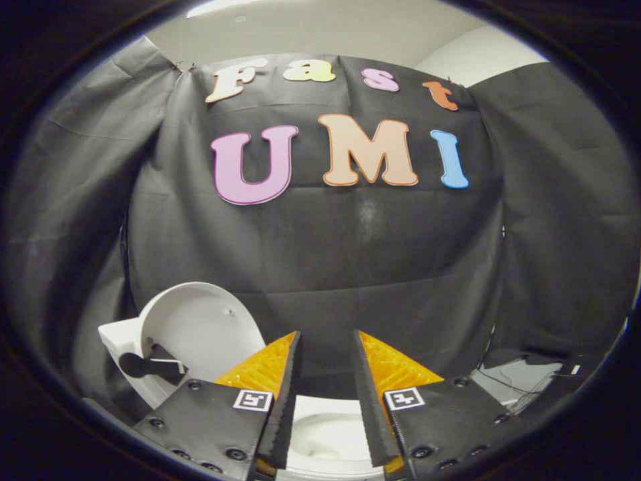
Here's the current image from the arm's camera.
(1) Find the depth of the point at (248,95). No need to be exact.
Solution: 63 centimeters.
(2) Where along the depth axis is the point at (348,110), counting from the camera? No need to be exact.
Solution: 66 centimeters.
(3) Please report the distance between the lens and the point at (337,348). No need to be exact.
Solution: 67 centimeters.
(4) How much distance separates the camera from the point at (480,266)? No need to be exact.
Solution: 74 centimeters.
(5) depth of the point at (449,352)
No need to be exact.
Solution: 70 centimeters.
